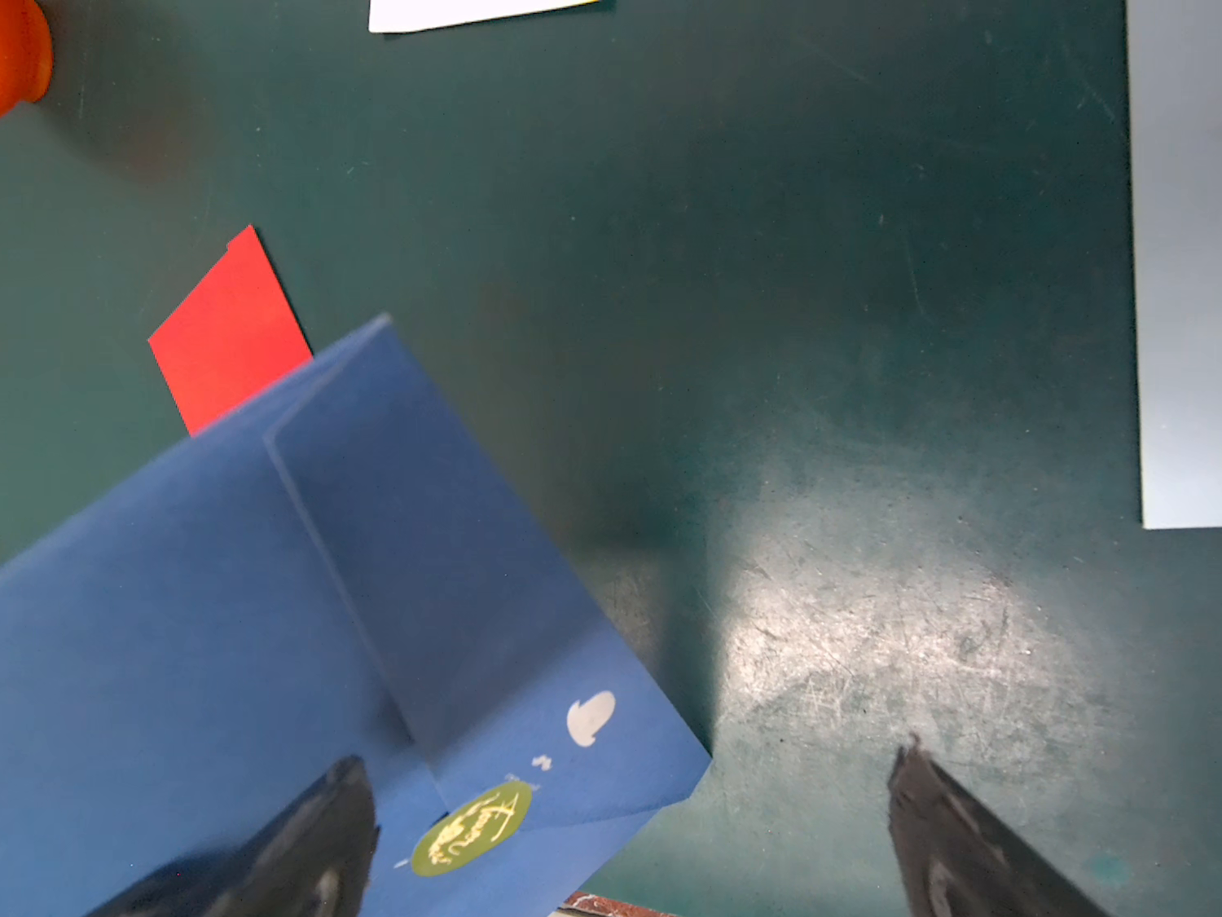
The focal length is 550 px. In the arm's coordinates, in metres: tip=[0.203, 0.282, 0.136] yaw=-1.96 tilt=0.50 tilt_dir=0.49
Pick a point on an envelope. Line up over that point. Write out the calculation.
Envelope: at (317, 596)
Where the gripper would land: (751, 575)
Offset right in the picture ≈ -0.040 m
Offset up in the picture ≈ 0.035 m, after correcting for the viewing angle (in raw pixels, the point is below the landing spot)
Picture right, in the arm's axes = (cos(yaw), sin(yaw)) = (cos(-1.96), sin(-1.96)) = (-0.379, -0.925)
Picture up, in the arm's axes = (-sin(yaw), cos(yaw)) = (0.925, -0.379)
Move = offset right * picture right + offset up * picture up = -0.040 * (-0.379, -0.925) + 0.035 * (0.925, -0.379) = (0.048, 0.024) m
New position = tip + move = (0.203, 0.282) + (0.048, 0.024) = (0.251, 0.306) m
Distance to move = sqrt(0.048^2 + 0.024^2) = 0.054 m
Lined up before the move (within 0.02 m)? 0.054 >= 0.02, so no
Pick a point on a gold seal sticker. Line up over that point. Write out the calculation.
Gold seal sticker: at (485, 820)
Where the gripper would land: (751, 575)
Offset right in the picture ≈ -0.045 m
Offset up in the picture ≈ -0.033 m
Picture right, in the arm's axes = (cos(yaw), sin(yaw)) = (cos(-1.96), sin(-1.96)) = (-0.379, -0.925)
Picture up, in the arm's axes = (-sin(yaw), cos(yaw)) = (0.925, -0.379)
Move = offset right * picture right + offset up * picture up = -0.045 * (-0.379, -0.925) + (-0.033) * (0.925, -0.379) = (-0.013, 0.054) m
New position = tip + move = (0.203, 0.282) + (-0.013, 0.054) = (0.190, 0.336) m
Distance to move = sqrt((-0.013)^2 + 0.054^2) = 0.056 m
Lined up before the move (within 0.02 m)? 0.056 >= 0.02, so no
